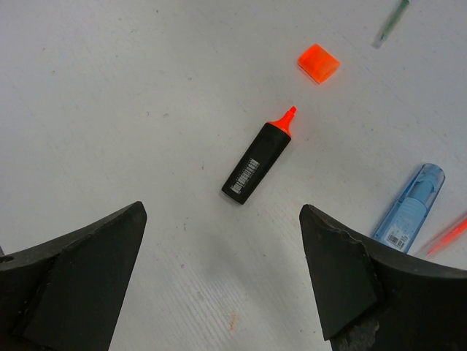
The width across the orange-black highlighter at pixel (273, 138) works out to 2.6 cm.
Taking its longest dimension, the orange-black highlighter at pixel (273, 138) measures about 10.0 cm.
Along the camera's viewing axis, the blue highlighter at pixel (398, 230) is 22.4 cm out.
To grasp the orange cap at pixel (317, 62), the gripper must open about 3.3 cm.
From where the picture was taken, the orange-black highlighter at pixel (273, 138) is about 24.9 cm away.
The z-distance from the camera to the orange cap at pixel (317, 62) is 26.6 cm.
